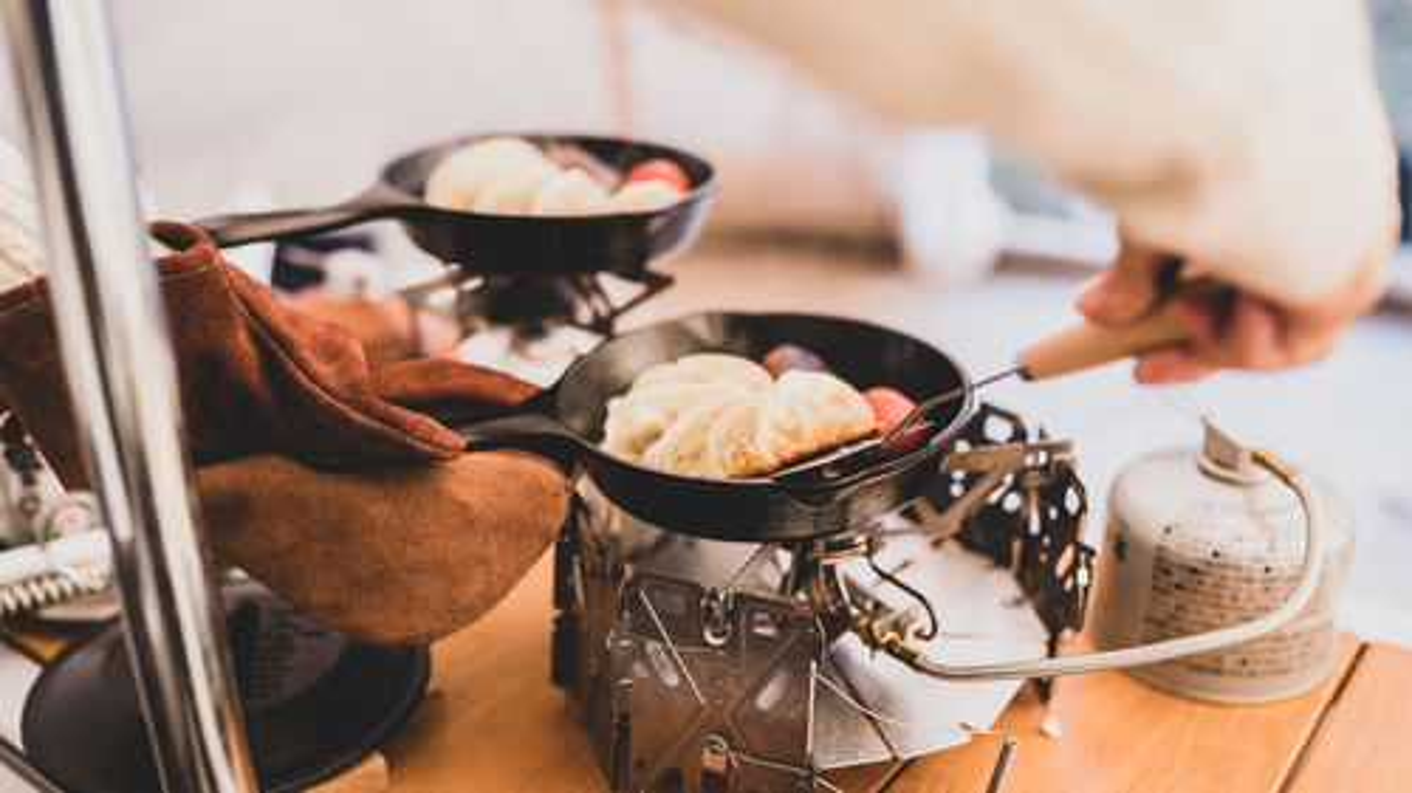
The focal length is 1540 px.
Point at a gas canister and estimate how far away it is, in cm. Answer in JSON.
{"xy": [1218, 571], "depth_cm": 66.1}
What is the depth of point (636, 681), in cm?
61.1
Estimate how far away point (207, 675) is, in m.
0.427
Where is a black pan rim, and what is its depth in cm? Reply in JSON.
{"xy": [766, 481], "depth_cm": 56.7}
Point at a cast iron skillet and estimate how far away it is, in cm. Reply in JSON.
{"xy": [504, 232], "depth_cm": 72.1}
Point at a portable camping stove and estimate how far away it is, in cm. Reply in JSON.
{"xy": [797, 622], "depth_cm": 58.2}
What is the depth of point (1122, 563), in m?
0.696
